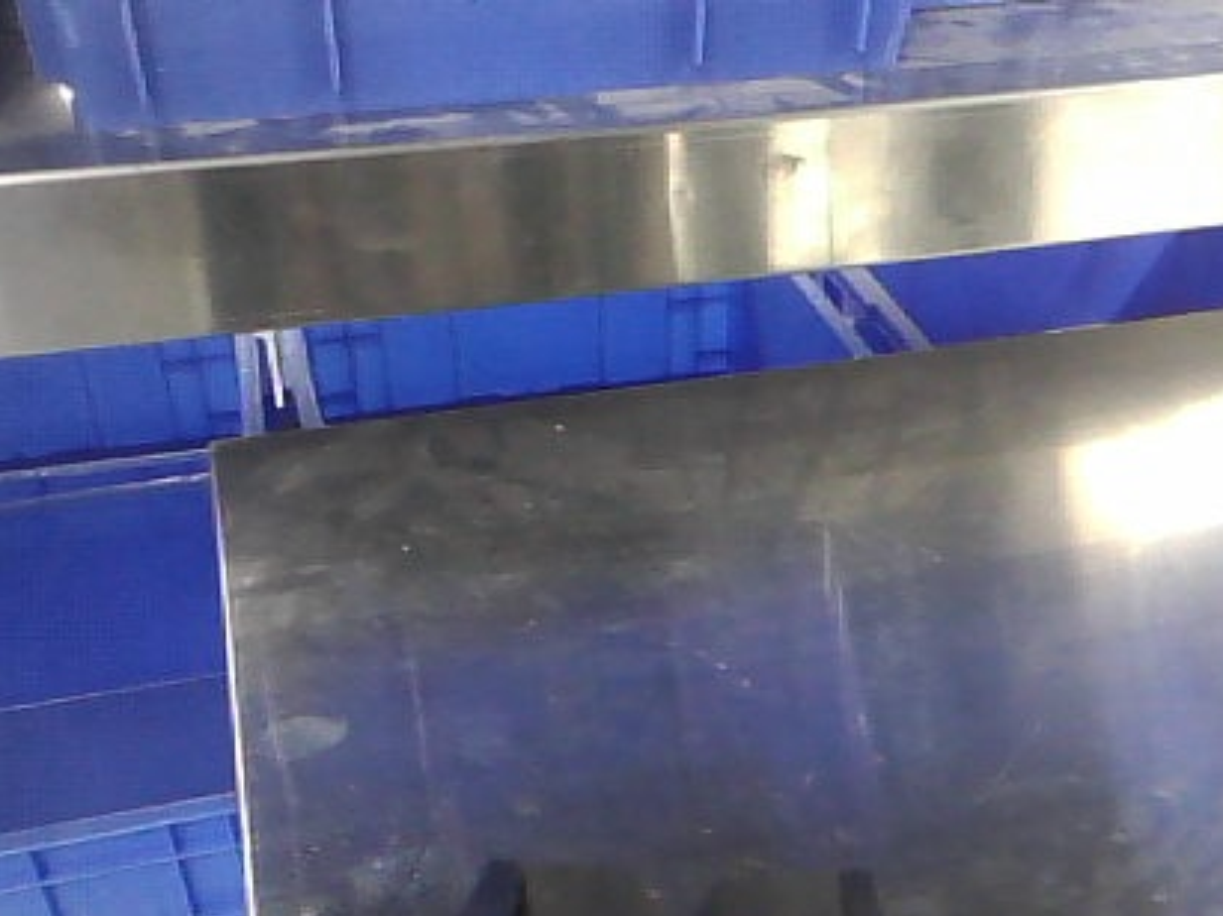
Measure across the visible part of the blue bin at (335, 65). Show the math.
Real size: about 27.4 cm
Edge pixels: (40, 65), (879, 65)
Size in the image = 879 - 40 = 839 px
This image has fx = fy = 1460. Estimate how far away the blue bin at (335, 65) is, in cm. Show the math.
Distance from the camera = focal length * real size / size in the image = 1460 * 27.4 / 839 = 47.7 cm
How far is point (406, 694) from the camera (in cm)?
43.5
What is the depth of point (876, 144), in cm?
45.9
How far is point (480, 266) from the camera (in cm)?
45.4
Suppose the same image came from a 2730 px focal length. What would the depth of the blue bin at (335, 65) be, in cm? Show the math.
Distance from the camera = focal length * real size / size in the image = 2730 * 27.4 / 839 = 89.2 cm
